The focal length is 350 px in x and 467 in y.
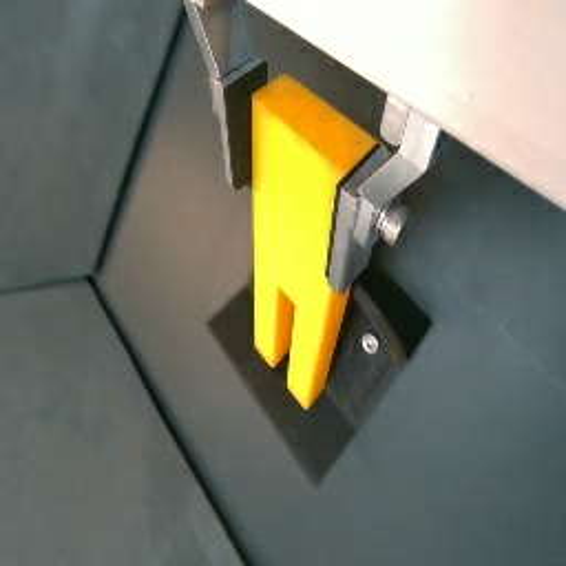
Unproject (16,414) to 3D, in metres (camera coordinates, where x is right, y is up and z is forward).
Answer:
(-0.265, -0.101, 0.348)

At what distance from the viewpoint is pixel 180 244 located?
328 mm

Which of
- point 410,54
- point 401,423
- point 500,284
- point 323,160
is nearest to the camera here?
point 410,54

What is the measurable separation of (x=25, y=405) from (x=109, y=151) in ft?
0.704

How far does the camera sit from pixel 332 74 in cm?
23.9

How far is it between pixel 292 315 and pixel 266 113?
11.3 cm

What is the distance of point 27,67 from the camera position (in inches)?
12.14

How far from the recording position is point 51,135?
1.091ft

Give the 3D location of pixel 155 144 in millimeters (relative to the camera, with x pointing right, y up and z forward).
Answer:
(-118, 101, 335)

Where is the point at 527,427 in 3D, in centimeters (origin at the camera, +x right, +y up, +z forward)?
(14.2, -6.2, 19.4)

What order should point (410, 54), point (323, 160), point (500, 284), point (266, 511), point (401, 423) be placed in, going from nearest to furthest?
point (410, 54) < point (323, 160) < point (500, 284) < point (401, 423) < point (266, 511)

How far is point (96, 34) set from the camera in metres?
0.300

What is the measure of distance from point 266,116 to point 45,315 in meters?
0.370

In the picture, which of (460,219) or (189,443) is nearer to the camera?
(460,219)

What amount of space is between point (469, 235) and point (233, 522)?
0.880ft

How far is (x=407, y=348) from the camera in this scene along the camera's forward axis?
0.162 m

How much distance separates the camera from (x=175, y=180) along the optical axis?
0.325 m

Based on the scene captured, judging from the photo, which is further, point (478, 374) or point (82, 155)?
point (82, 155)

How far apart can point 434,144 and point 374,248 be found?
148 millimetres

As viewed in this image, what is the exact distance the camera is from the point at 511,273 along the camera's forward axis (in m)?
0.193

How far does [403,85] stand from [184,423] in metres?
0.323

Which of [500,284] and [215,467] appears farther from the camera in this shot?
[215,467]

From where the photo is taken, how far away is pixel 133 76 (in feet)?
1.036
